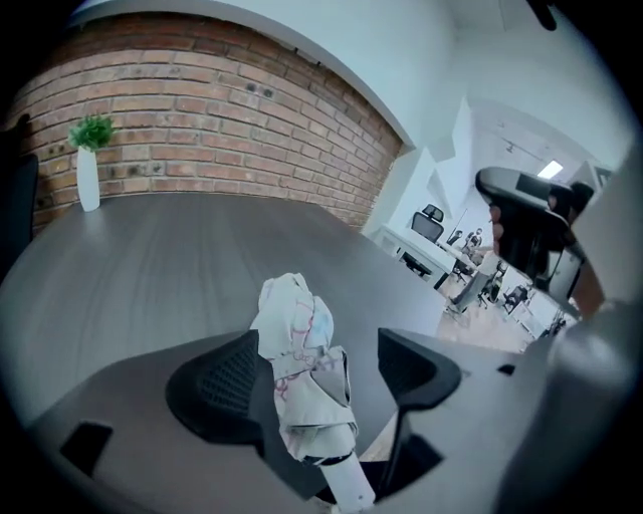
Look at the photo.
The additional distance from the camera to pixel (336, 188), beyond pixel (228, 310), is 29.0 inches.
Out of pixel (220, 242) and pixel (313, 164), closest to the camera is pixel (220, 242).
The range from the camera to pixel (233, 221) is 15.9 inches.
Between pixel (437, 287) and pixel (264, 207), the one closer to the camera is pixel (264, 207).
